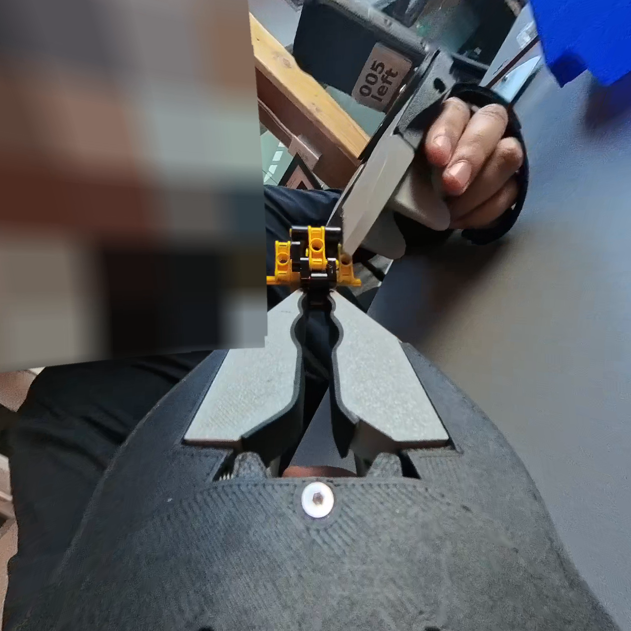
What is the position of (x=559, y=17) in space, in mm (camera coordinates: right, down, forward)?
(189, -231, 206)

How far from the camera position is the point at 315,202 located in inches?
16.55

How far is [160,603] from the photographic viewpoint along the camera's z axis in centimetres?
3.8

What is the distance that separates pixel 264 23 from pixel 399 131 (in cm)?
429.5

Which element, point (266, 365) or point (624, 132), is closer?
point (266, 365)

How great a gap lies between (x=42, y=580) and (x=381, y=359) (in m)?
0.318

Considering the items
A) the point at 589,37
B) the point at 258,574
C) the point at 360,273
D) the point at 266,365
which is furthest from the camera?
the point at 360,273

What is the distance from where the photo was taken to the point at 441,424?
0.068 metres

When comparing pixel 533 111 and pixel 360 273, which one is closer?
pixel 533 111

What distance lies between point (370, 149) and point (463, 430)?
19.8 centimetres

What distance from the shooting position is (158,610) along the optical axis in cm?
3.8

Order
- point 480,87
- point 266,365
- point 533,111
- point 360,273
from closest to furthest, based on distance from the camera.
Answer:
point 266,365
point 480,87
point 533,111
point 360,273

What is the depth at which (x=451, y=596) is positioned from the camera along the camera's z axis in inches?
1.54

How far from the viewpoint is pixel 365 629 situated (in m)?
0.037

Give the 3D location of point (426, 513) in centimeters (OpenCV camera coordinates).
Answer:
(2.0, 3.6, 4.8)

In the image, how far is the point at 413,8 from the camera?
4.164 metres

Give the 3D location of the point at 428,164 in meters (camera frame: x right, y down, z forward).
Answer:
(0.067, -0.089, 0.157)

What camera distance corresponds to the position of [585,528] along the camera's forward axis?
82mm

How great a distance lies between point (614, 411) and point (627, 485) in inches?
0.95

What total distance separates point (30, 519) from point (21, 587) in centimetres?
4.8

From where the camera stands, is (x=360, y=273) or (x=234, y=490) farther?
(x=360, y=273)

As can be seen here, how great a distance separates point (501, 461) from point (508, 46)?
1180 mm

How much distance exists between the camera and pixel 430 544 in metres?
0.044
